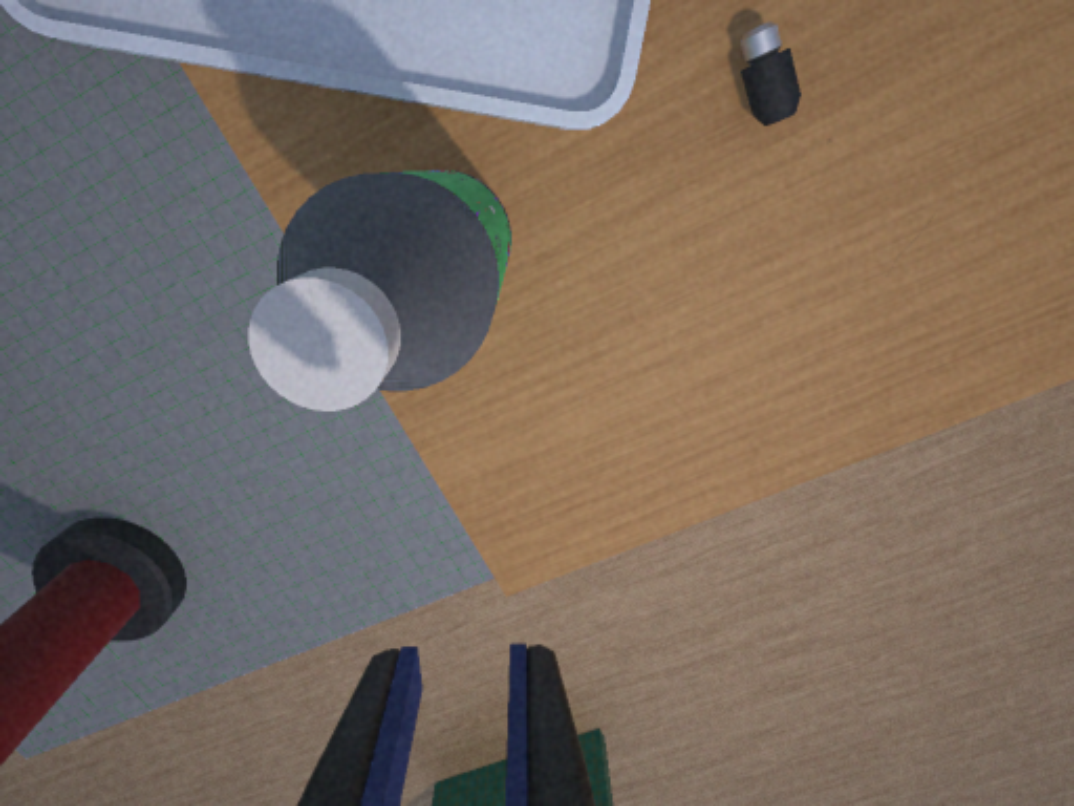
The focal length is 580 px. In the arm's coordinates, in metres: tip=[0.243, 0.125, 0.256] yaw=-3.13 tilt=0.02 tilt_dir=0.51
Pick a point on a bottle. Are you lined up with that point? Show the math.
Bottle: pixel (403, 252)
Going straight down, the gripper lands at: (516, 294)
Error right in the image: about -0.023 m
Error up in the image: about 0.047 m
Image right, in the arm's axes = (cos(yaw), sin(yaw)) = (cos(-3.13), sin(-3.13)) = (-1.000, -0.012)
Image up, in the arm's axes = (-sin(yaw), cos(yaw)) = (0.012, -1.000)
Move = error right * image right + error up * image up = -0.023 * (-1.000, -0.012) + 0.047 * (0.012, -1.000) = (0.024, -0.047) m
Goal = tip + move = (0.243, 0.125) + (0.024, -0.047) = (0.267, 0.078) m
Length of the move = sqrt(0.024^2 + (-0.047)^2) = 0.053 m
Lined up (within 0.02 m)? 0.053 >= 0.02, so no
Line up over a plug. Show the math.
Plug: pixel (768, 76)
Going straight down, the gripper lands at: (516, 294)
Error right in the image: about 0.121 m
Error up in the image: about 0.105 m
Image right, in the arm's axes = (cos(yaw), sin(yaw)) = (cos(-3.13), sin(-3.13)) = (-1.000, -0.012)
Image up, in the arm's axes = (-sin(yaw), cos(yaw)) = (0.012, -1.000)
Move = error right * image right + error up * image up = 0.121 * (-1.000, -0.012) + 0.105 * (0.012, -1.000) = (-0.120, -0.106) m
Goal = tip + move = (0.243, 0.125) + (-0.120, -0.106) = (0.123, 0.019) m
Length of the move = sqrt((-0.120)^2 + (-0.106)^2) = 0.160 m
Lined up to begin with (within 0.02 m)? 0.160 >= 0.02, so no
